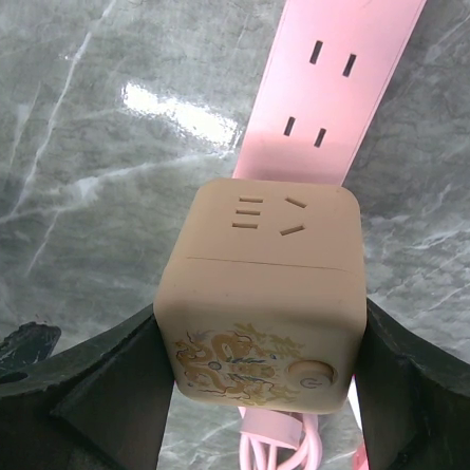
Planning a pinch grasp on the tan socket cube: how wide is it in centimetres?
That'd be about 5.4 cm.

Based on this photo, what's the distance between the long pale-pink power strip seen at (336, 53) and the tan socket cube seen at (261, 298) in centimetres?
Somewhere around 9.4 cm.

